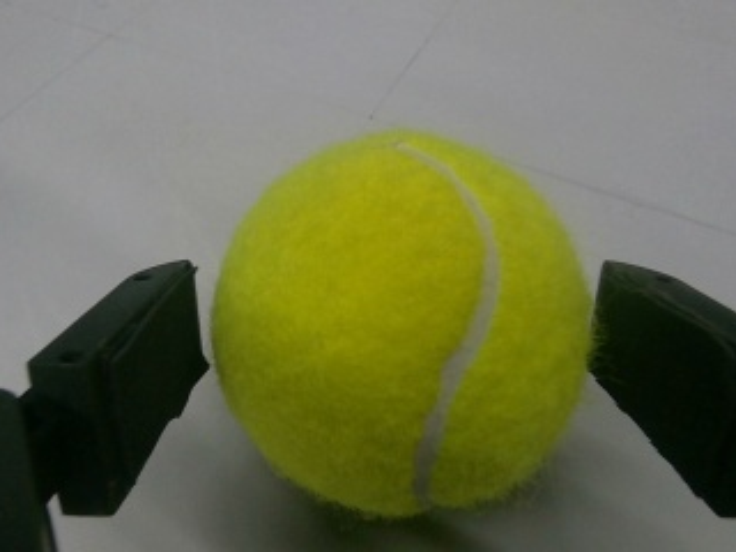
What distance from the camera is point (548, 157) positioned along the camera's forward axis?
16.7 centimetres

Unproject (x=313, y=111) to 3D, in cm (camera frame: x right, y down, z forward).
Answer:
(-1.9, -5.9, 17.8)

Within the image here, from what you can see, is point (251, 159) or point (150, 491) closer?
point (150, 491)

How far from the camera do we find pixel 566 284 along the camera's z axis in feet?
0.244

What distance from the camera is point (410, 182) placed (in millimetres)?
71

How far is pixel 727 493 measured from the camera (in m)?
0.069

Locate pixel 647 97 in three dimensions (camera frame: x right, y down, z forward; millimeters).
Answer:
(102, -65, 185)

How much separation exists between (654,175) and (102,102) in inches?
7.61

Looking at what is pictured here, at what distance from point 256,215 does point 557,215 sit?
107 millimetres

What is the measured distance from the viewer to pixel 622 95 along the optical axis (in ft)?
0.607

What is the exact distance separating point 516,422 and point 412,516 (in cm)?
5.0

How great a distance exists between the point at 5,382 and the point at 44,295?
25 millimetres

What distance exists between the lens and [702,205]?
157mm

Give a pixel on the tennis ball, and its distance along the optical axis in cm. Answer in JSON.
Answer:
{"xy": [401, 320], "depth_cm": 6.4}

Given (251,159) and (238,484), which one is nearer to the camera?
(238,484)

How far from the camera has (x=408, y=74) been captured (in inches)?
7.46

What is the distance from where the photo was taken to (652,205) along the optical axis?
0.157m

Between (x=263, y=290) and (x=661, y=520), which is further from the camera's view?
(x=661, y=520)
